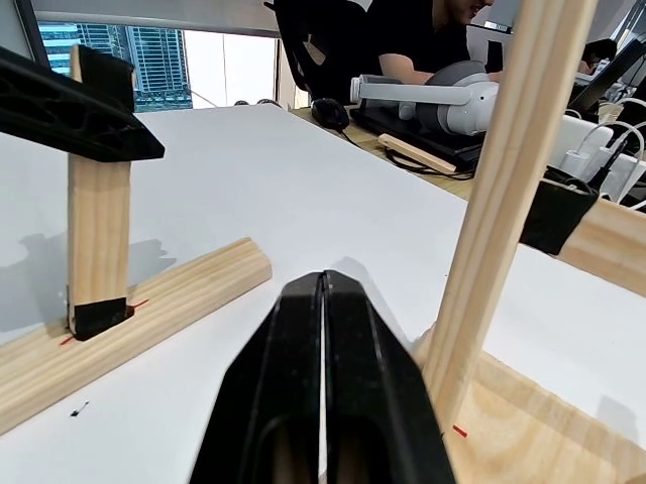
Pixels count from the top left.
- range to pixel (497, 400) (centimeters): 17
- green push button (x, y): No green push button in this image.
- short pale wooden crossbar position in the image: (97, 236)
